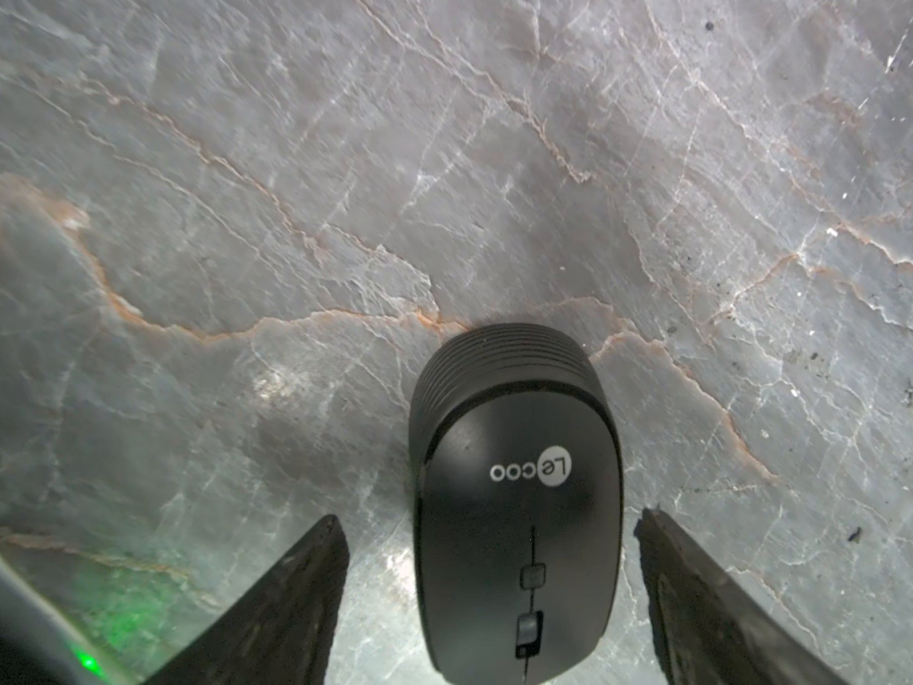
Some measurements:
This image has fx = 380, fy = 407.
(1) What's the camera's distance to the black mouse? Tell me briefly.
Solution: 4 inches.
